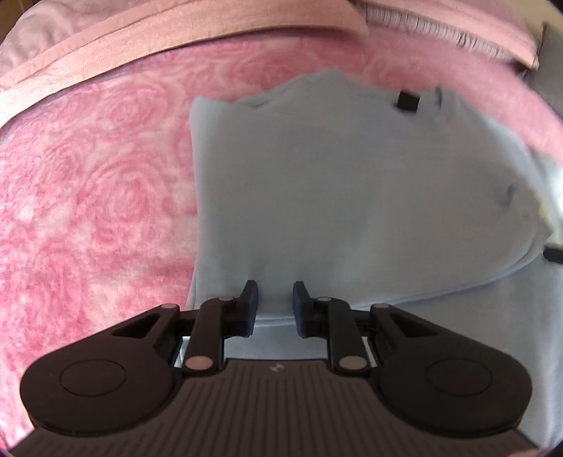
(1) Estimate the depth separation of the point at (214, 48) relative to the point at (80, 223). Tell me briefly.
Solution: Around 13.4 centimetres, I think.
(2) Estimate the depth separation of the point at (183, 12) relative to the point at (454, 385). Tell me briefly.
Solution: Around 22.5 centimetres, I think.
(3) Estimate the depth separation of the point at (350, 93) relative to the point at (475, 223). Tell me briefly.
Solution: Around 7.4 centimetres, I think.
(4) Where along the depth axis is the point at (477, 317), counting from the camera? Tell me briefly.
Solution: It's 15.4 centimetres away.
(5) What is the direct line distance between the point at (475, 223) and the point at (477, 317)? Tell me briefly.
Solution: About 8.5 centimetres apart.
